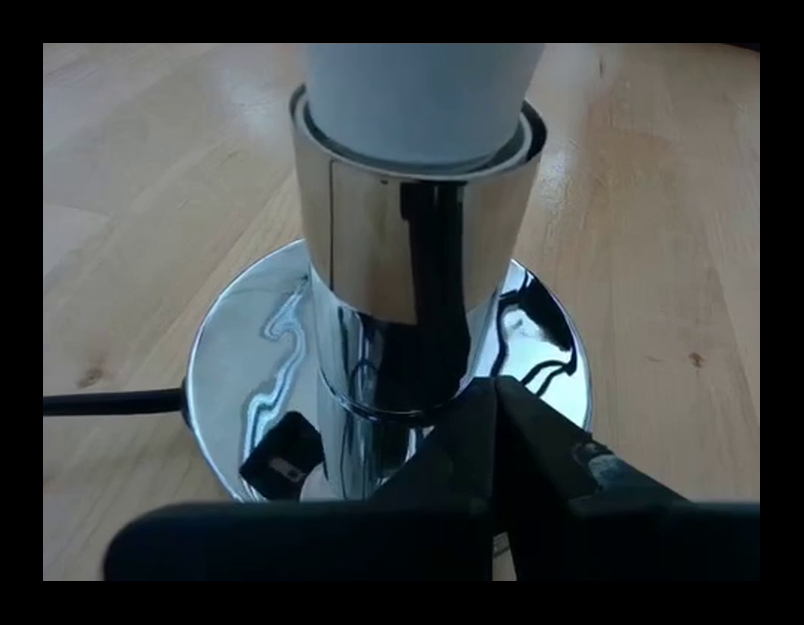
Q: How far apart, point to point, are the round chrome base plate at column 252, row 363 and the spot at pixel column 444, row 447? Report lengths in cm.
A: 7.6 cm
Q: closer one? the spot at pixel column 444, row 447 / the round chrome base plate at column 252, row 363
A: the spot at pixel column 444, row 447
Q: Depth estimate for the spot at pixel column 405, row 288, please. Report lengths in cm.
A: 8.4 cm
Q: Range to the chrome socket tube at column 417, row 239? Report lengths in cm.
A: 7.7 cm
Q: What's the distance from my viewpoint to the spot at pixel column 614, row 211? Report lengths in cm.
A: 21.6 cm
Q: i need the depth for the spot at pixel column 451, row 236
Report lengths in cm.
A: 7.7 cm
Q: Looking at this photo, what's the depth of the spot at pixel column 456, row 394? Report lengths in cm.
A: 10.2 cm
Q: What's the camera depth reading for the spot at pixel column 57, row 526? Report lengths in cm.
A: 12.8 cm
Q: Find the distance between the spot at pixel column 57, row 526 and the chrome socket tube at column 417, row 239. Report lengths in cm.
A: 12.1 cm
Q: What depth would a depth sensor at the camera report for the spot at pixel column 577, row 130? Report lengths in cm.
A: 25.9 cm
